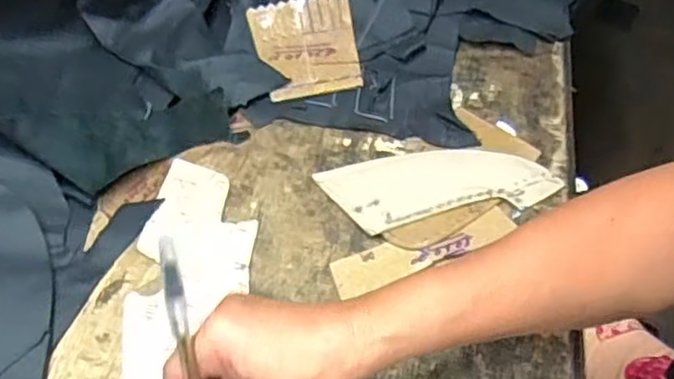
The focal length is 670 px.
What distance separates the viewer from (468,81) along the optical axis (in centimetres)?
56.7

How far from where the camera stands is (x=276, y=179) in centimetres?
51.4

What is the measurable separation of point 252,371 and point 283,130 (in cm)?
25.6

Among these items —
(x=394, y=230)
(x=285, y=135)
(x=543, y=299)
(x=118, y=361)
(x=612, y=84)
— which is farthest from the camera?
(x=612, y=84)

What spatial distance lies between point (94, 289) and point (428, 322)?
24.7 cm

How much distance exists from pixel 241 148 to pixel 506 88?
8.88 inches

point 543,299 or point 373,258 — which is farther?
point 373,258

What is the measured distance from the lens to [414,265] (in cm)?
45.5

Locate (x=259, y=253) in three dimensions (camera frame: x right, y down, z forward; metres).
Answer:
(-0.053, 0.045, 0.471)

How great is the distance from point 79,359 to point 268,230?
0.15 m

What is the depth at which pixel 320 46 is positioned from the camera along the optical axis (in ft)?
1.88

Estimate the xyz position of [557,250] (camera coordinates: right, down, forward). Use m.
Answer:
(0.113, 0.031, 0.334)

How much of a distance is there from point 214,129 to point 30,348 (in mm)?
208

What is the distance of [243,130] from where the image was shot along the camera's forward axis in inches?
21.40

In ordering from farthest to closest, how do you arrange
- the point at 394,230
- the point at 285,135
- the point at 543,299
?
the point at 285,135, the point at 394,230, the point at 543,299

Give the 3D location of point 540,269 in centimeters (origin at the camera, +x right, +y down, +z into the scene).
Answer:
(10.4, 4.1, 33.4)

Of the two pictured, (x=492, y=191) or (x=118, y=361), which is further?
(x=492, y=191)

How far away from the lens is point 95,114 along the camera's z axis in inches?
20.36

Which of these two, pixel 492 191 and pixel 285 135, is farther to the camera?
pixel 285 135

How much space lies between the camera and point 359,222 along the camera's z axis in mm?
480

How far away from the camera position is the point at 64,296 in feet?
1.49

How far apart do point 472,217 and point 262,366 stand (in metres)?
0.21

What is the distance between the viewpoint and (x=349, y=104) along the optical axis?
547 mm
